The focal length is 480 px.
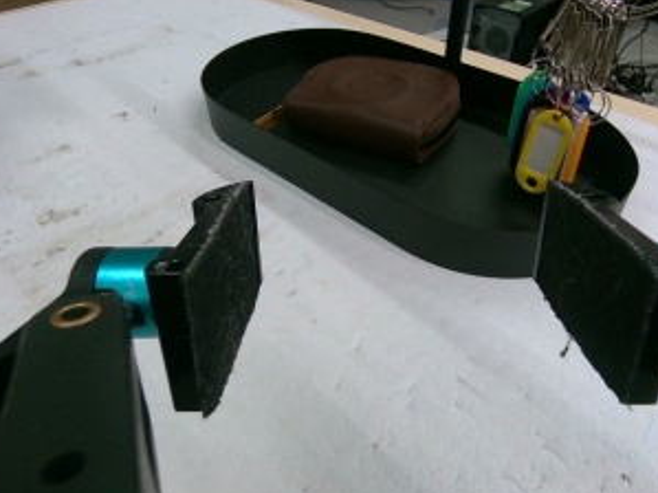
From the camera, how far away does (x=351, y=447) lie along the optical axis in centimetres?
17.1

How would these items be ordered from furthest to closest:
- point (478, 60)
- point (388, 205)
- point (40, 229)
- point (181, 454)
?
point (478, 60) → point (40, 229) → point (388, 205) → point (181, 454)

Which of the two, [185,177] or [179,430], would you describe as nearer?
[179,430]

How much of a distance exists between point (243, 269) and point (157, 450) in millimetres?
107

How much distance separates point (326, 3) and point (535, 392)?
2723mm

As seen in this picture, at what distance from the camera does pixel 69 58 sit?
0.441m

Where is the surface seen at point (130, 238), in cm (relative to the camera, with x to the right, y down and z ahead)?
(-10.3, -0.4, 25.8)

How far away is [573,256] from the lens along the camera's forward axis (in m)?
0.093

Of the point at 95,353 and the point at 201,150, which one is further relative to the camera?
the point at 201,150

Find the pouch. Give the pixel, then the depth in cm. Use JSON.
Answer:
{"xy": [373, 100], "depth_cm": 30.2}

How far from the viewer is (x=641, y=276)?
0.073 m

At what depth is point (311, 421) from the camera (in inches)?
7.07

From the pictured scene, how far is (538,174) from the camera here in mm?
250

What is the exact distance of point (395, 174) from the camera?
0.290 metres

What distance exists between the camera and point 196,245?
0.084 metres

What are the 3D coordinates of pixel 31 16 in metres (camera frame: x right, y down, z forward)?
(-0.317, -0.246, 0.528)

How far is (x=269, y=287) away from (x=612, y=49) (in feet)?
0.629

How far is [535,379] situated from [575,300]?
108 millimetres

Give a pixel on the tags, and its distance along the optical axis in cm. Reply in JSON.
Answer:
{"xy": [544, 144], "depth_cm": 23.9}
